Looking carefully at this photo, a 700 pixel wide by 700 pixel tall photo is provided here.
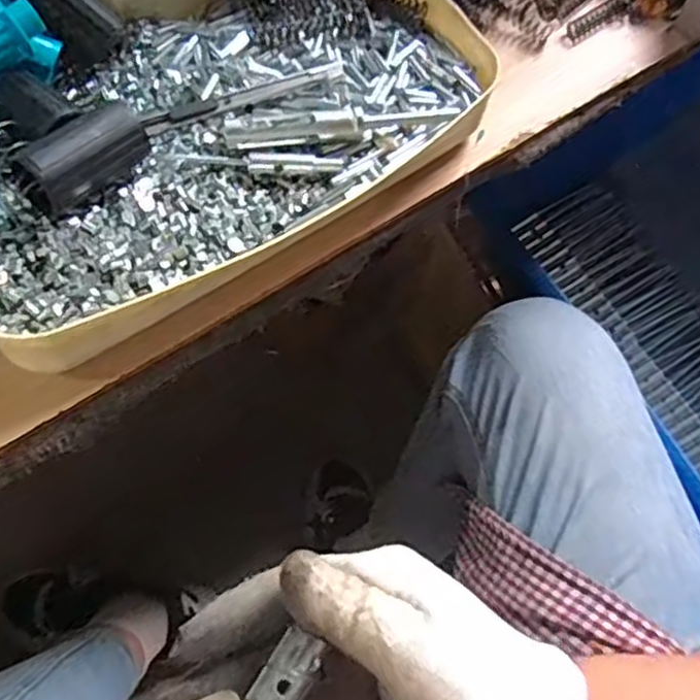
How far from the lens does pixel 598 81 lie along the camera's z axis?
0.481 meters

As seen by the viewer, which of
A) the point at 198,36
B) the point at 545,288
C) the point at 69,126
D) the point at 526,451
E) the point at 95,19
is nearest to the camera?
the point at 69,126

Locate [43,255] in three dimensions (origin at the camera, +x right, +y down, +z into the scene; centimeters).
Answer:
(-14.9, -4.6, 34.7)

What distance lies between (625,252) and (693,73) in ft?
0.605

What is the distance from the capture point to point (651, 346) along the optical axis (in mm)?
724

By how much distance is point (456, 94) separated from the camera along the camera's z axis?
42.5 centimetres

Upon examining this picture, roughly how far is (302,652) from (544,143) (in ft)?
1.125

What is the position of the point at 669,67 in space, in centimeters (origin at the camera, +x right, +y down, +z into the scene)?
(32.2, -28.5, 73.1)

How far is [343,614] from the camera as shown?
0.260 meters

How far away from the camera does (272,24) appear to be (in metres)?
0.478

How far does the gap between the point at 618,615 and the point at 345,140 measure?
33.1cm

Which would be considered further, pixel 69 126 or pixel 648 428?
pixel 648 428

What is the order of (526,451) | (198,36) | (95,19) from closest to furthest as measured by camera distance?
1. (95,19)
2. (198,36)
3. (526,451)

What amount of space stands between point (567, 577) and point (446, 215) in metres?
0.455

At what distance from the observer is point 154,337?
0.384 meters

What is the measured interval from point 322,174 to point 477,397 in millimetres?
243

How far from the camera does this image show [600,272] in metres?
0.748

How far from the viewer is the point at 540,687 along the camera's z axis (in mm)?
266

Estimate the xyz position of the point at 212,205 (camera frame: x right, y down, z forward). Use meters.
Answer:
(-0.072, -0.076, 0.377)

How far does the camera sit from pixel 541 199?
29.86 inches

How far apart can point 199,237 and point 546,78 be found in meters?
0.268

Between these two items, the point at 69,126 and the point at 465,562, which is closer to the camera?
the point at 69,126

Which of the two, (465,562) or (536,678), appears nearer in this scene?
(536,678)
